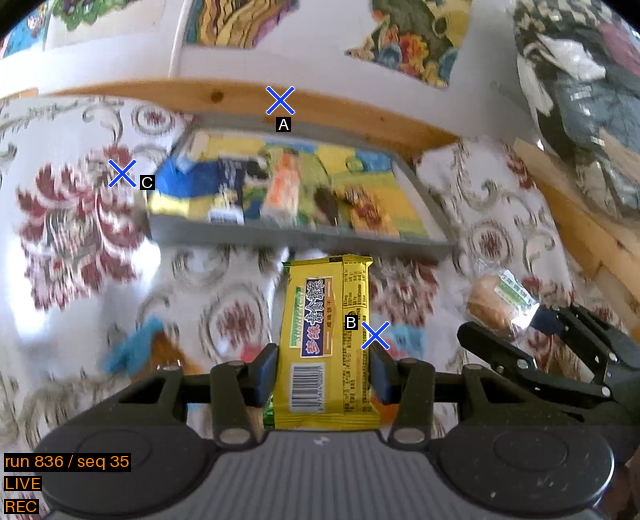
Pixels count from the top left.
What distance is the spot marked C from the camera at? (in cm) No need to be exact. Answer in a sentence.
In this image, the depth of the spot marked C is roughly 25 cm.

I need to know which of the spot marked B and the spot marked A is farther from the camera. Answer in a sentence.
As for the spot marked B and the spot marked A, the farther away is the spot marked A.

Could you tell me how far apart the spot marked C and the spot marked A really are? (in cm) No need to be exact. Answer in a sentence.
A string stretched from the spot marked C to the spot marked A would measure 28 cm.

